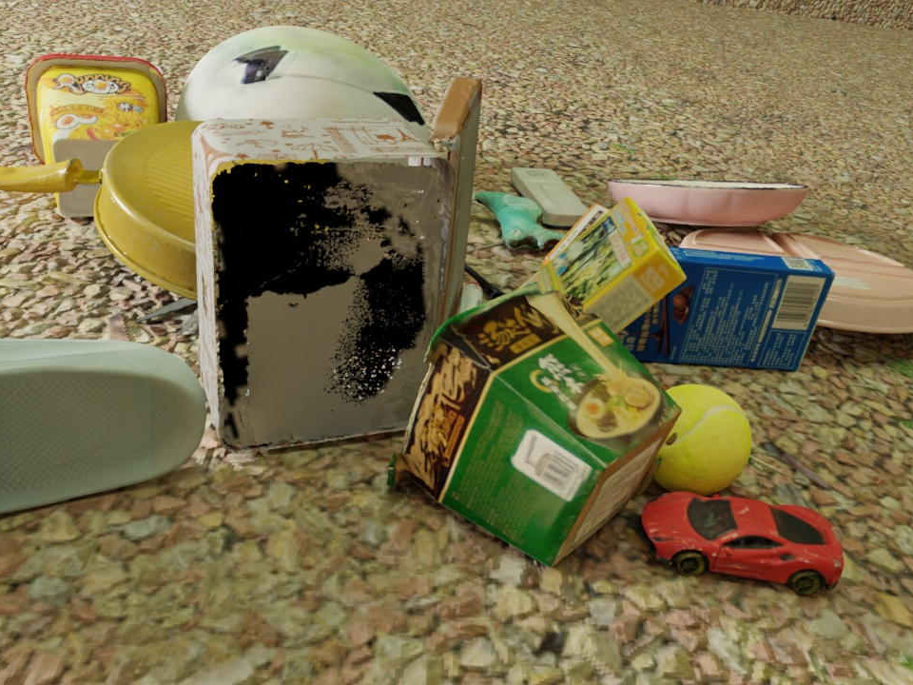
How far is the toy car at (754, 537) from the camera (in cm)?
46.9
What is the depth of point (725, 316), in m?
0.629
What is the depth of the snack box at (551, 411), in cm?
46.8
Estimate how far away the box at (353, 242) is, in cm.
54.0
